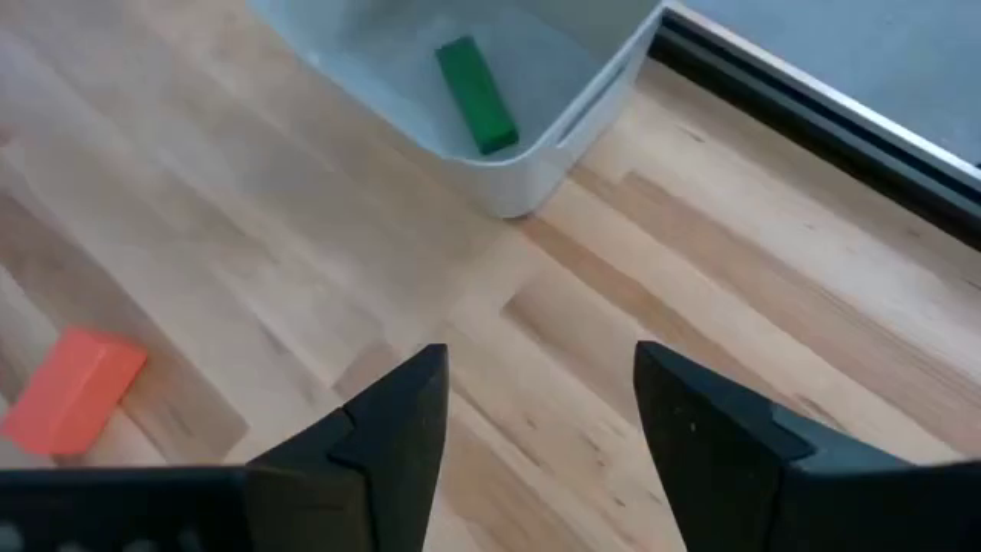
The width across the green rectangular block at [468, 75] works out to 1.0 inches.
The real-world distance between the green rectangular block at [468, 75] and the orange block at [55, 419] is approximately 11.4 inches.
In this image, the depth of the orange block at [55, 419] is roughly 9.9 inches.
